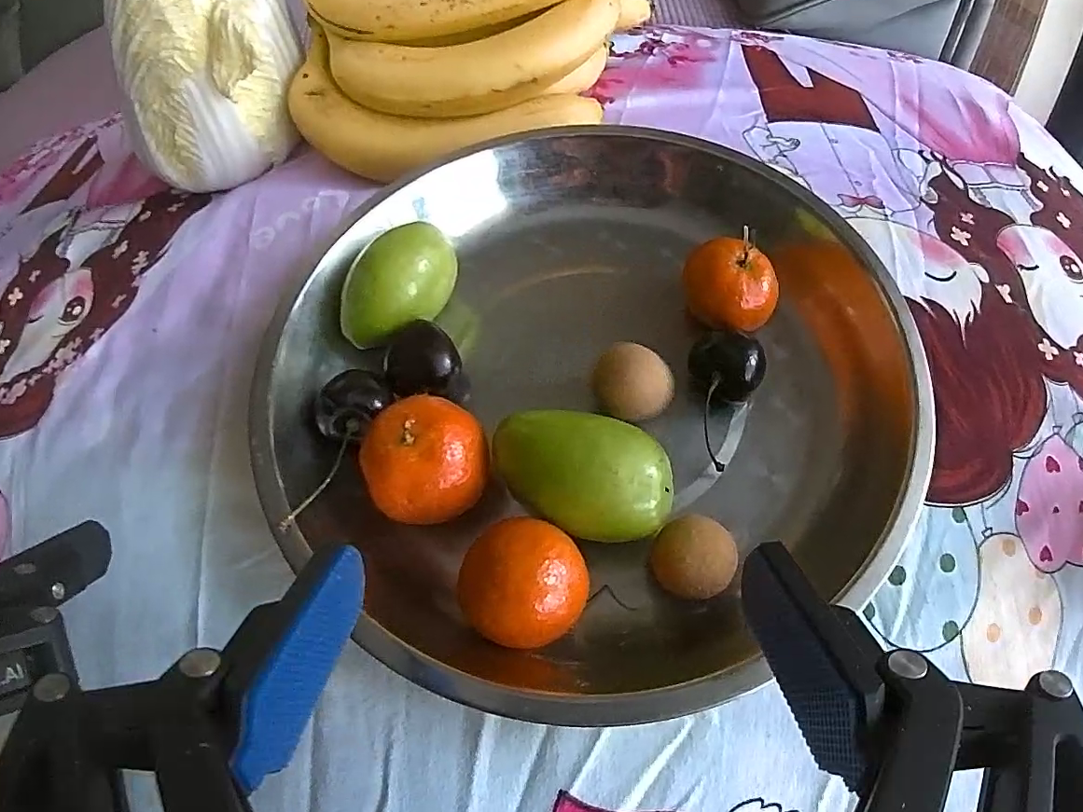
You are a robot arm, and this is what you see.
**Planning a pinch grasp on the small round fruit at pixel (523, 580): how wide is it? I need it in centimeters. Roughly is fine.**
4 centimeters.

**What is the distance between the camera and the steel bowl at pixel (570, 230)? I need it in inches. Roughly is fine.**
10 inches.

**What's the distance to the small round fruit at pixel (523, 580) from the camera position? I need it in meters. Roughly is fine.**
0.15 meters.

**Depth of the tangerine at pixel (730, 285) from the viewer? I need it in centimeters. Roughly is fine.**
20 centimeters.

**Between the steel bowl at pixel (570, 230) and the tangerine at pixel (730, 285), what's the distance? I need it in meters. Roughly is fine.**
0.09 meters.

